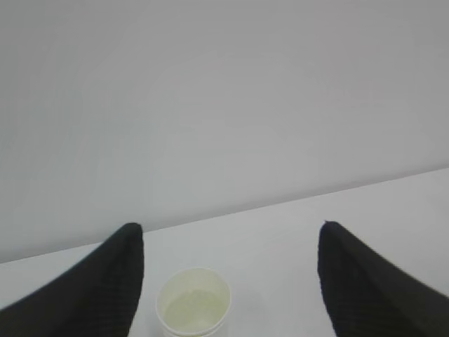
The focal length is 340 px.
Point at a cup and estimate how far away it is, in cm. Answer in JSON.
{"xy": [194, 304], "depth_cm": 35.6}
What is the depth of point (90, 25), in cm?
39.4
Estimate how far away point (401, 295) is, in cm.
7.4
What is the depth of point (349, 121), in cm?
57.6
